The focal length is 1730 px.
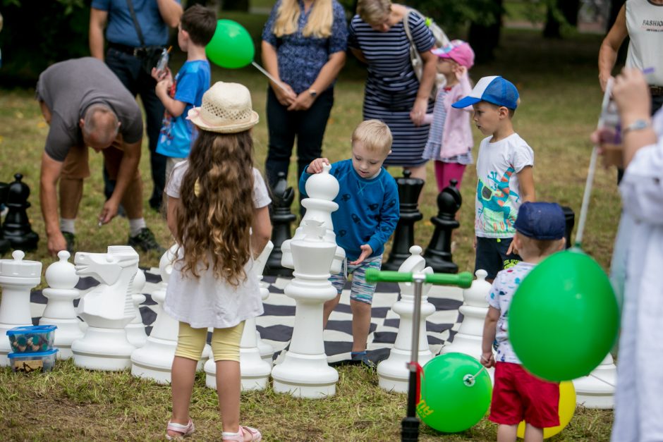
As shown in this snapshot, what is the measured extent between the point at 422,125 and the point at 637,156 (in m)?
6.98

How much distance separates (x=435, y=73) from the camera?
1086 cm

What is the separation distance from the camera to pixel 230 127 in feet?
18.6

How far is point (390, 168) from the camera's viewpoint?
1641 centimetres

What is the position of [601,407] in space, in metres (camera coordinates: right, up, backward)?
(1.06, -0.73, -6.77)

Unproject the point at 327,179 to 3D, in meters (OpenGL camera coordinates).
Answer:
(-0.02, 0.16, -6.70)

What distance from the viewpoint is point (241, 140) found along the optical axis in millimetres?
5750

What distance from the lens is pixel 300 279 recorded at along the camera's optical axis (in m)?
6.62

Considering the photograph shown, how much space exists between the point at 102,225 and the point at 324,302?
4502 mm

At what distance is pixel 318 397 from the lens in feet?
21.9

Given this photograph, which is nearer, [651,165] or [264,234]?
[651,165]

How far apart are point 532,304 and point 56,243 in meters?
5.27

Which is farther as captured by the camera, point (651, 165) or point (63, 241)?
point (63, 241)

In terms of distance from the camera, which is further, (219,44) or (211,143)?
(219,44)

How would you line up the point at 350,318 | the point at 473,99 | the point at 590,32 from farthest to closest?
the point at 590,32 > the point at 350,318 > the point at 473,99

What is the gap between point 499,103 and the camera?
7199mm

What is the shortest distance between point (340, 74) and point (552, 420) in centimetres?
2500

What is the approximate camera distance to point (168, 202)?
588 cm

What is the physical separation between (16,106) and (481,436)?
15747mm

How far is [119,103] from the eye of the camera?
9453mm

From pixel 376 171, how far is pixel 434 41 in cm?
426

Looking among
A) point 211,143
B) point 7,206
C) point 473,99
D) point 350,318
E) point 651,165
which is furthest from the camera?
point 7,206

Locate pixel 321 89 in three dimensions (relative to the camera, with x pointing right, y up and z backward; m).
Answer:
(-0.06, 0.80, -10.48)
